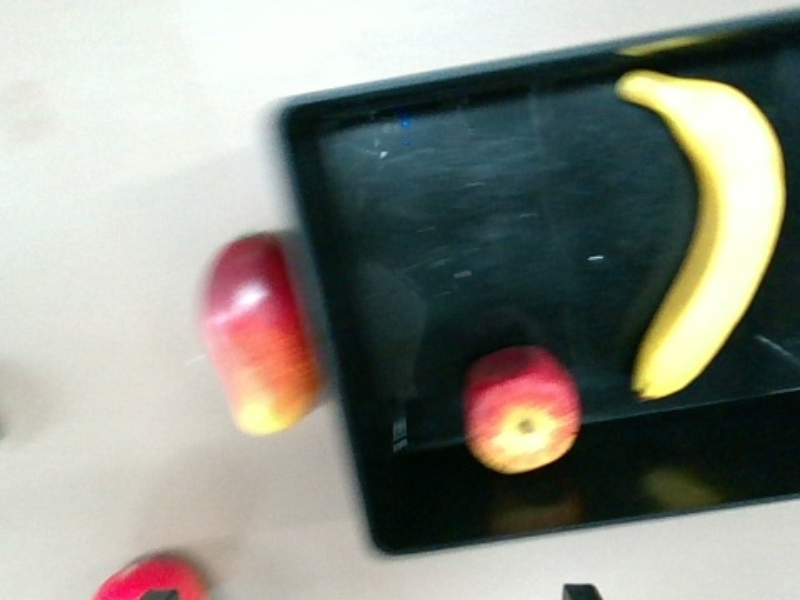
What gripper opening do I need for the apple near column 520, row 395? 7 centimeters
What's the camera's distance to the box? 38 centimeters
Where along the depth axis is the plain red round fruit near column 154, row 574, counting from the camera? 45 centimeters
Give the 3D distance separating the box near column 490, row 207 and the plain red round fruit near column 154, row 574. 33 centimeters
